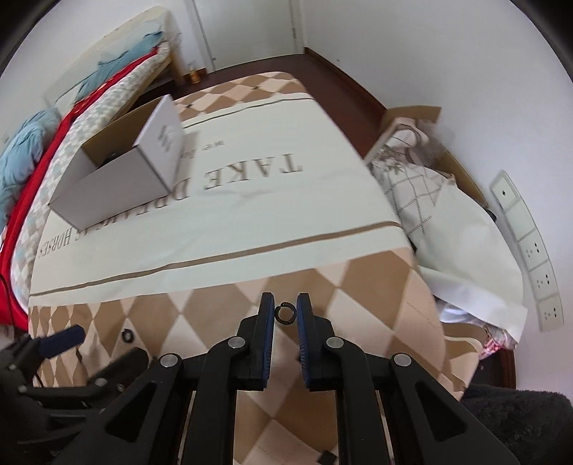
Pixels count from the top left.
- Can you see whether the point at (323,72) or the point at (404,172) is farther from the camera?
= point at (323,72)
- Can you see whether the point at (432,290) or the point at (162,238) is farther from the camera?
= point at (432,290)
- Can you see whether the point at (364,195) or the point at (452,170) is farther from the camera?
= point at (452,170)
